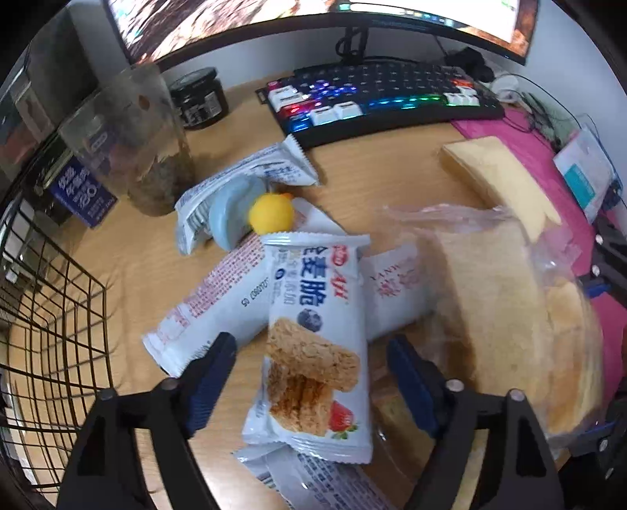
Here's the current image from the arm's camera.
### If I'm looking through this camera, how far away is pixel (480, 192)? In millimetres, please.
approximately 151 millimetres

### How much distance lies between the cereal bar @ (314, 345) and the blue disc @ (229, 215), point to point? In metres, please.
approximately 0.083 metres

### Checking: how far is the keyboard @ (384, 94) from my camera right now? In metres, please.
approximately 0.190 metres

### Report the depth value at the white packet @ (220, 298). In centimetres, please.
approximately 12.2 centimetres

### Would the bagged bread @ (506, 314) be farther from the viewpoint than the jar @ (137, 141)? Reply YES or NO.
NO

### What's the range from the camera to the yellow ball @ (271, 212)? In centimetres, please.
approximately 13.3 centimetres

